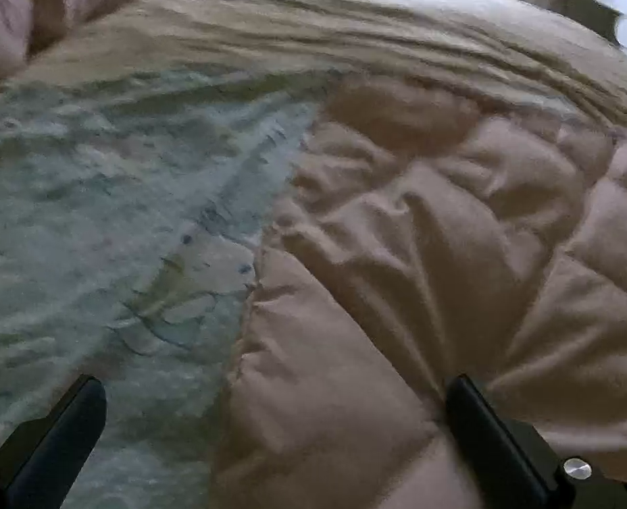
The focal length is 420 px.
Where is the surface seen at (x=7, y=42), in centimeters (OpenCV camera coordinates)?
(-43.9, -32.1, 43.0)

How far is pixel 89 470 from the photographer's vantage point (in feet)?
0.420

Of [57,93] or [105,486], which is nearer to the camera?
[105,486]

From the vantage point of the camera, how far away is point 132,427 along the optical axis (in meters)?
0.144

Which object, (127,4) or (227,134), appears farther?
(127,4)

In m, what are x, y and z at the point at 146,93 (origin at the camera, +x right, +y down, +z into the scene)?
(-0.167, -0.167, 0.378)

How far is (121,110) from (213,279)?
0.248m

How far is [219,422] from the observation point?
14.9cm

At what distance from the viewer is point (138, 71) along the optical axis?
42.7cm

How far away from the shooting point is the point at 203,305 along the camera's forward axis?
0.196 metres

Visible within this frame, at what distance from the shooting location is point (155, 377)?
0.161 m

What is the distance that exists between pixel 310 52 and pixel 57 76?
33.8cm

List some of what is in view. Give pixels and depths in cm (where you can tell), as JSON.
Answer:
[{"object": "light blue-green patterned sheet", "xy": [16, 255], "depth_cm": 21.7}, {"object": "beige bedcover", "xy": [340, 17], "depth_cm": 64.1}, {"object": "pale pink quilted comforter", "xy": [509, 255]}]

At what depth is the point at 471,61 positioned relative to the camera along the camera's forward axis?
0.507 meters

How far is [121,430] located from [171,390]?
27mm

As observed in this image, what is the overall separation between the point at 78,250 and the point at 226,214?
9.4cm

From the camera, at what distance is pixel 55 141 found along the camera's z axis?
0.315 metres

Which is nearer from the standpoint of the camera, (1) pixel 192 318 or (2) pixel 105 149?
(1) pixel 192 318
